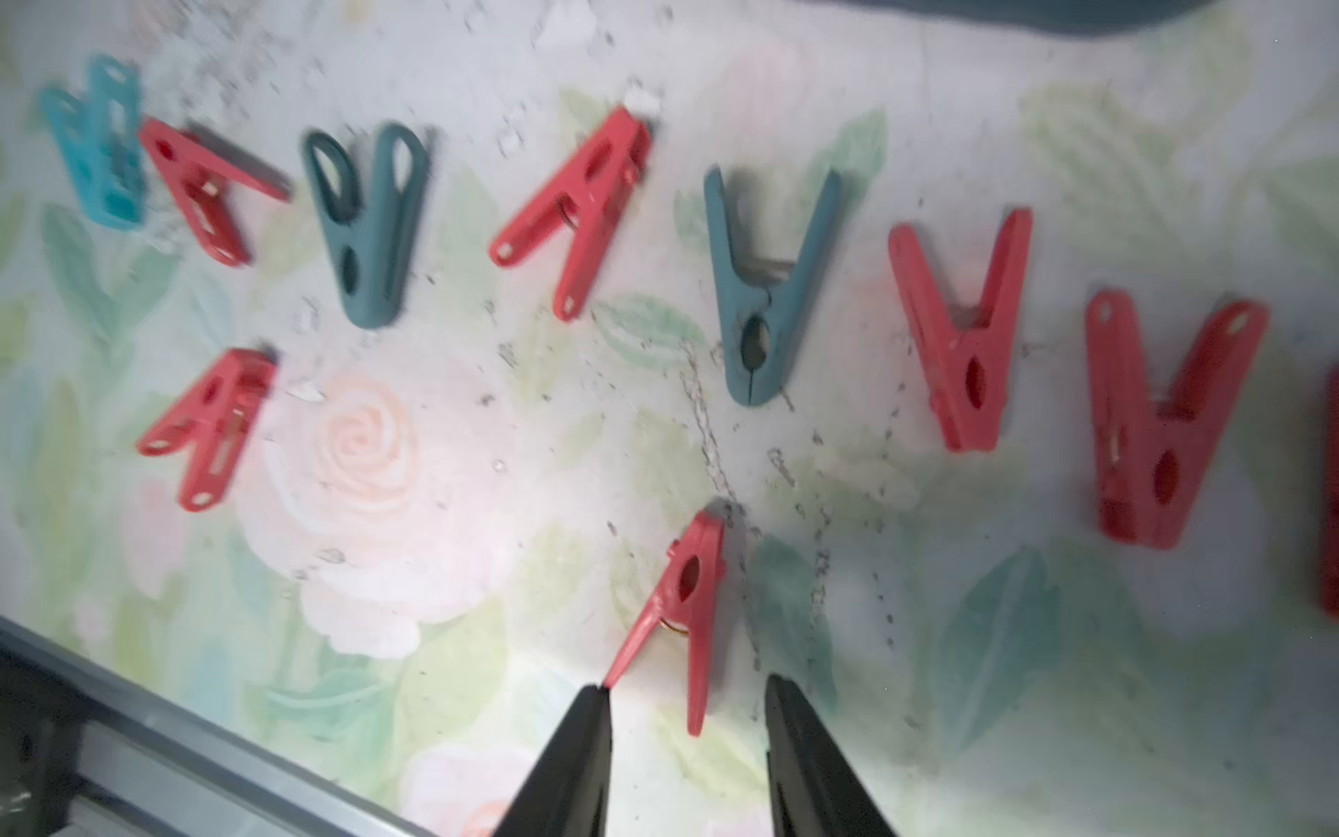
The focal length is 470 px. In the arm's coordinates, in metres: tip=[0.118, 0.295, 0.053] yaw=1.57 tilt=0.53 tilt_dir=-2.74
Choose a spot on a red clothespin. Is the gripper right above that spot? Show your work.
Red clothespin: at (688, 601)
Spot straight below the gripper: (706, 632)
Error right in the image ~ -0.005 m
Error up in the image ~ 0.008 m
Image right, in the arm's axes = (cos(yaw), sin(yaw)) = (cos(1.57), sin(1.57)) = (0.001, 1.000)
Image up, in the arm's axes = (-sin(yaw), cos(yaw)) = (-1.000, 0.001)
Move = error right * image right + error up * image up = -0.005 * (0.001, 1.000) + 0.008 * (-1.000, 0.001) = (-0.008, -0.005) m
Target = tip + move = (0.118, 0.295) + (-0.008, -0.005) = (0.110, 0.290) m
Length of the move = sqrt((-0.008)**2 + (-0.005)**2) = 0.009 m
Lined up (within 0.02 m)? 0.009 < 0.02, so yes
